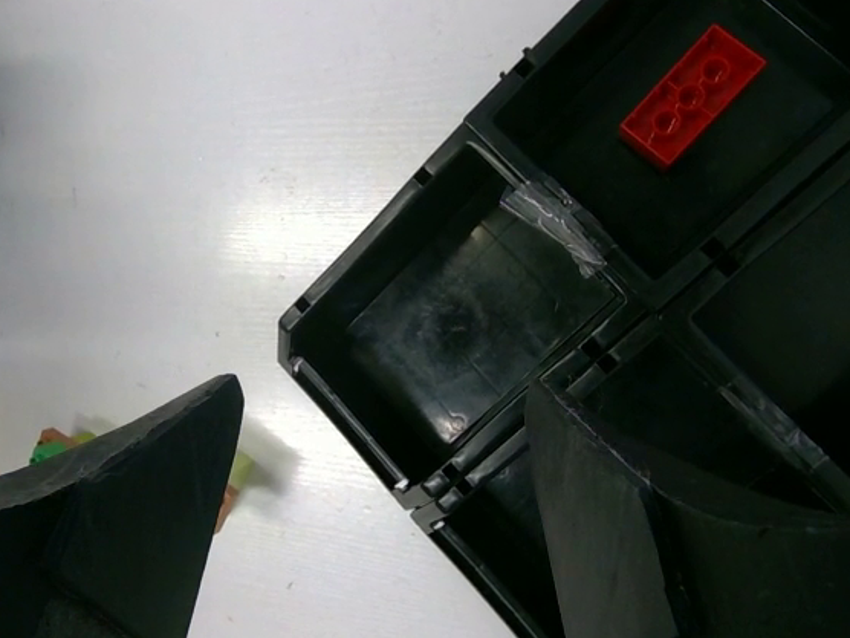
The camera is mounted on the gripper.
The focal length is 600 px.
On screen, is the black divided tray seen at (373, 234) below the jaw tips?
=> nope
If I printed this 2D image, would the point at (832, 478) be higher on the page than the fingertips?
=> nope
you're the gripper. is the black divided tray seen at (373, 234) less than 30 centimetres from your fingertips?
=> yep
